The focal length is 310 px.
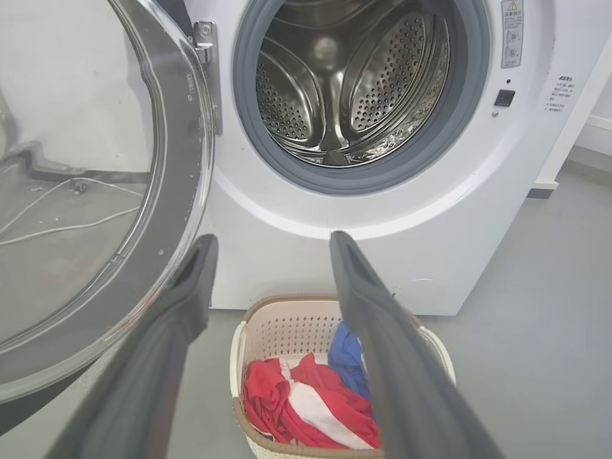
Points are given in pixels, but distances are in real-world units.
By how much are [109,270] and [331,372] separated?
39.0 cm

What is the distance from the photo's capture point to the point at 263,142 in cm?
46.8

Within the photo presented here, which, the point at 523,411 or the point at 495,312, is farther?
the point at 495,312

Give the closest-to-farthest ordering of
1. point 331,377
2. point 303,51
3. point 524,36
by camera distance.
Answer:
point 524,36
point 331,377
point 303,51

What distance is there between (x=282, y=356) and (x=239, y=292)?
149mm

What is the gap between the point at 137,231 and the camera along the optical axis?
1.069 ft

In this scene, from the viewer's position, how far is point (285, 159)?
19.17 inches

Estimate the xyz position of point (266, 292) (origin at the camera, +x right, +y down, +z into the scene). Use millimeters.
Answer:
(-81, 128, 635)

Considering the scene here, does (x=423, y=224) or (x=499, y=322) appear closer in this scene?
(x=423, y=224)

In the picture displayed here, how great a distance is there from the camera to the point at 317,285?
2.061 feet

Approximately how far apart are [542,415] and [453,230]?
1.250 ft

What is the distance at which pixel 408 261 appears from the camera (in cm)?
60.2

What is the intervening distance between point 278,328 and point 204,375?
0.163 m

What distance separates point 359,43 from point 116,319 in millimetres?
740

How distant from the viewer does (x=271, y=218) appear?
1.757ft

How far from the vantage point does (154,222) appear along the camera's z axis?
336 millimetres

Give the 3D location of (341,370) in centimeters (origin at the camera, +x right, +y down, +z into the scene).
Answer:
(6.0, 24.4, 55.4)

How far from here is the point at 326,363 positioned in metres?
0.588

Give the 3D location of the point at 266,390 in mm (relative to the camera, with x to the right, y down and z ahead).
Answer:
(-55, 219, 427)

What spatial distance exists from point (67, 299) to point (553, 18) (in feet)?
2.038

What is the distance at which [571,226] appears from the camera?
112.1 cm

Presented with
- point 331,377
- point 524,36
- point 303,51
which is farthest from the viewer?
point 303,51

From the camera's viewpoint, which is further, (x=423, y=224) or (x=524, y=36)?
(x=423, y=224)
